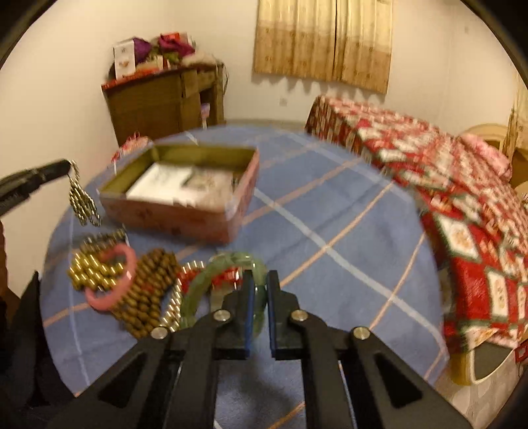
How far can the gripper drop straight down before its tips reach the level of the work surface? 5.2 centimetres
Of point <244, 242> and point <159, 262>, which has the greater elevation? point <159, 262>
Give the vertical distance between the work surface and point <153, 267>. 3.3 centimetres
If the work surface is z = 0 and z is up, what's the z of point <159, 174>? 1.7 centimetres
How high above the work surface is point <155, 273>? 2.9 centimetres
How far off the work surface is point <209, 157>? 3.0 centimetres
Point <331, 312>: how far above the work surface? 0.0 centimetres
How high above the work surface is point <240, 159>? 2.8 centimetres
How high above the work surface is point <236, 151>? 4.2 centimetres
